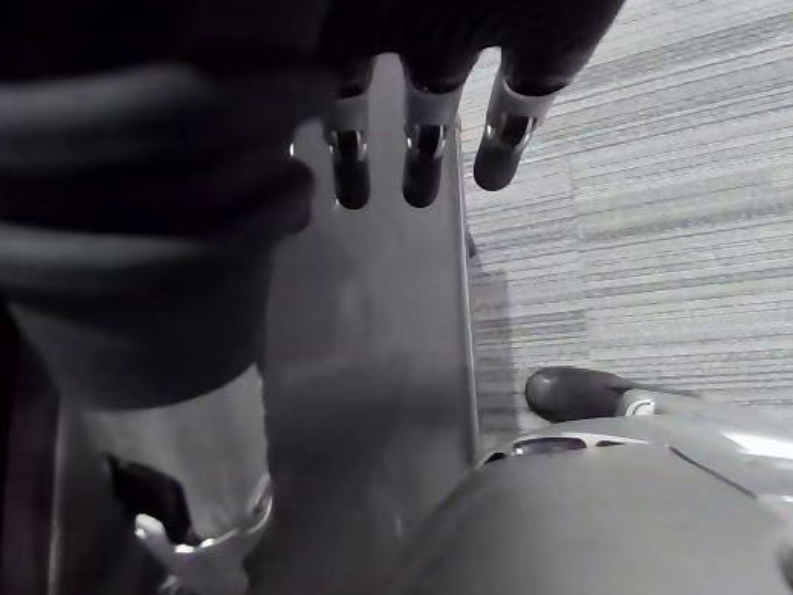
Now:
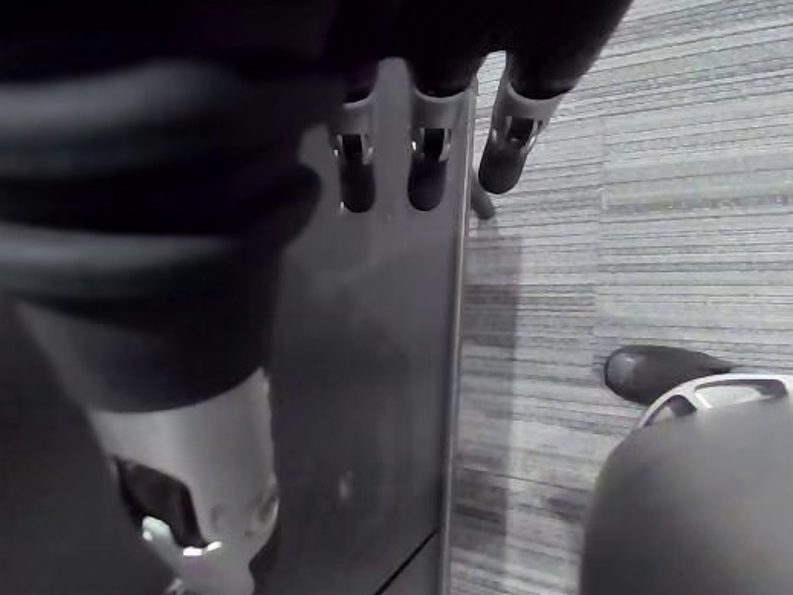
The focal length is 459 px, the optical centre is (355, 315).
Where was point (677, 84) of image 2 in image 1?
[632, 121]
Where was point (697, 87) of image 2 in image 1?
[650, 123]
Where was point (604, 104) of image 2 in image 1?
[567, 144]
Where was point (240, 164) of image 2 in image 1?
on the gripper
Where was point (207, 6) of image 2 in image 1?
on the gripper
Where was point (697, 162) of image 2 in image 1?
[662, 188]
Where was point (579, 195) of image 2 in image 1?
[556, 226]
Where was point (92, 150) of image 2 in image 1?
on the gripper
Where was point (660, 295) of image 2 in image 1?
[649, 315]
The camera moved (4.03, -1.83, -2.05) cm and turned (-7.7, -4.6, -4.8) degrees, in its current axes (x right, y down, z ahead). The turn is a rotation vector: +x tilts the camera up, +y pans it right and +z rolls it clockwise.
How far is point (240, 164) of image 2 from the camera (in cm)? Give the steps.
Match in image 1: it moves with the camera, so can't triangulate
Depth: about 5.0 cm
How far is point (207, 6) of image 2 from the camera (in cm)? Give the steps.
Match in image 1: it moves with the camera, so can't triangulate
Depth: about 4.2 cm
